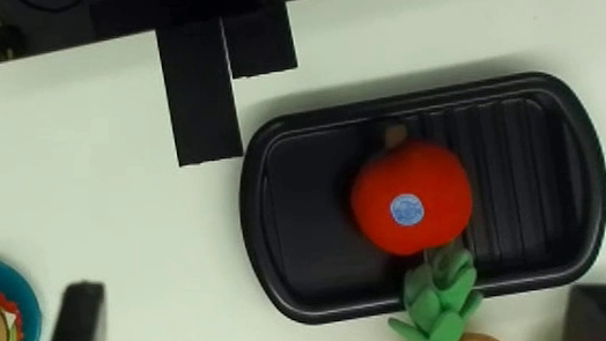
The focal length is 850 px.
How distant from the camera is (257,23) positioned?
635mm

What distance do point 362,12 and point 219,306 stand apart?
24.4cm

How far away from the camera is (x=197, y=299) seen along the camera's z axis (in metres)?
0.64

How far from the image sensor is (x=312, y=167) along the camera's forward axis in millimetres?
637

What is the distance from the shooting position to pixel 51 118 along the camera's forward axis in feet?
2.04

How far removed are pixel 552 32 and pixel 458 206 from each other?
161 millimetres

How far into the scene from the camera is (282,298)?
61.6 cm

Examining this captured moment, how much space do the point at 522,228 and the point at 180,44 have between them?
0.930ft

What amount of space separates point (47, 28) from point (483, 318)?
3.381 feet

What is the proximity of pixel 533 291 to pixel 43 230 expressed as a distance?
0.37m

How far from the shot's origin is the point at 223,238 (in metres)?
0.64

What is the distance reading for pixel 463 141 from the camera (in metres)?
0.64

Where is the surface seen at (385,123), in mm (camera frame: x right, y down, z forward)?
(59, -34, 640)

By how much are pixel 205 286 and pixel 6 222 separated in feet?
0.53

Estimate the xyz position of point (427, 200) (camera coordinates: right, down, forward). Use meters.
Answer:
(0.080, 0.020, 0.577)

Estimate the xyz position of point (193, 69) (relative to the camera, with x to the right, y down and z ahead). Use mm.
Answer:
(-82, -75, 632)

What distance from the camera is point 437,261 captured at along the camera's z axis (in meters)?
0.61

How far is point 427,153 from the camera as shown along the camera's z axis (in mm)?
587
